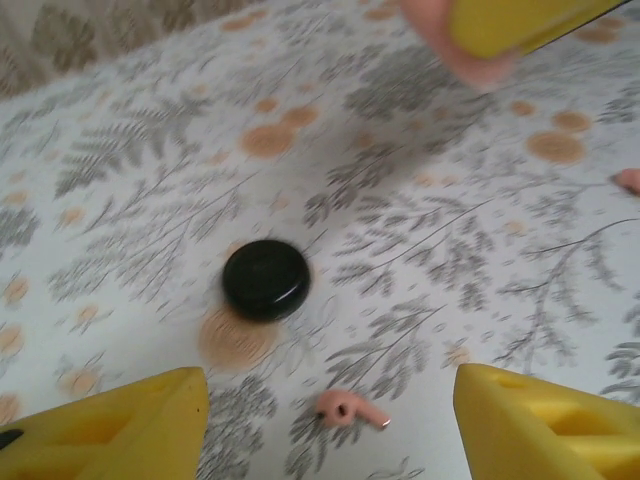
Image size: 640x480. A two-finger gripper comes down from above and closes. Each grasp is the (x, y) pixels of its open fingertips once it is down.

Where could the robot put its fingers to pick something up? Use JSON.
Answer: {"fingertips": [[207, 307], [329, 268]]}

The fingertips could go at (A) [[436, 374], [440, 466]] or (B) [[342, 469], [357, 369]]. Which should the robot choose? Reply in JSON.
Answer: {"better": "B", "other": "misses"}

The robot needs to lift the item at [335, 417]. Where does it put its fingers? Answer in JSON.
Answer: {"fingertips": [[350, 373], [350, 463]]}

